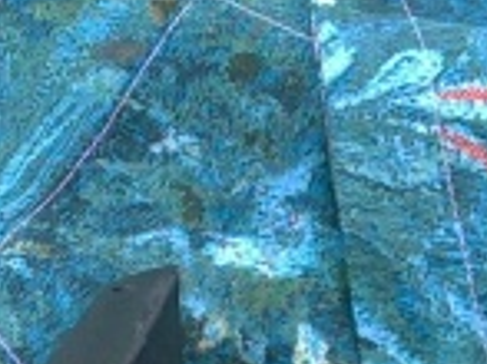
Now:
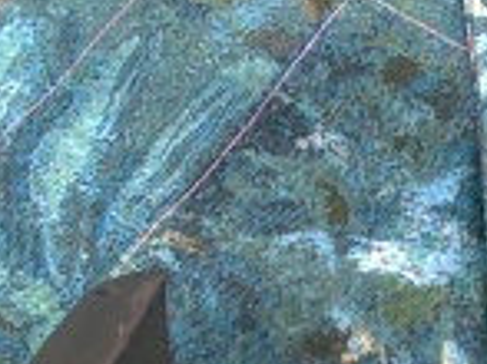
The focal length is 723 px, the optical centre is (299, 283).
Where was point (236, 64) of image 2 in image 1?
[84, 77]
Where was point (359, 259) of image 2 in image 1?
[214, 254]
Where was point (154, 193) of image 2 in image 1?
[7, 207]
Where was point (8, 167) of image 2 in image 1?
out of view
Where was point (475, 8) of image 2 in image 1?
out of view
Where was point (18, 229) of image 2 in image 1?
out of view
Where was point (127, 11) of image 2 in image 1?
out of view
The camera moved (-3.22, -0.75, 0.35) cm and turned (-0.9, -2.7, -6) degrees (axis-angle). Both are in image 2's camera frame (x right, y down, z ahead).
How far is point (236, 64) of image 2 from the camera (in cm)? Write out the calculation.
Same point in image 1: (84, 77)
Lens distortion: small
Without the rotation = (84, 77) rotated by (0.9, 2.7, 6) degrees = (143, 48)
Shift in x = 143 - 236 = -93 px
Pixels from centre = 143 - 299 = -156 px
Depth = (focal length * move right - pixels from centre * move ahead) / shift = (723 * (-3.22) - (-156) * 0.35) / (-93) = (-2328.06 - (-54.6)) / (-93) = -2273.46 / (-93) = 24.4 cm
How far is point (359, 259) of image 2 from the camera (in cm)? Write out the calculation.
Same point in image 1: (214, 254)
Lens distortion: small
Without the rotation = (214, 254) rotated by (0.9, 2.7, 6) degrees = (252, 236)
Shift in x = 252 - 359 = -107 px
Pixels from centre = 252 - 299 = -47 px
Depth = (focal length * move right - pixels from centre * move ahead) / shift = (723 * (-3.22) - (-47) * 0.35) / (-107) = (-2328.06 - (-16.45)) / (-107) = -2311.61 / (-107) = 21.6 cm
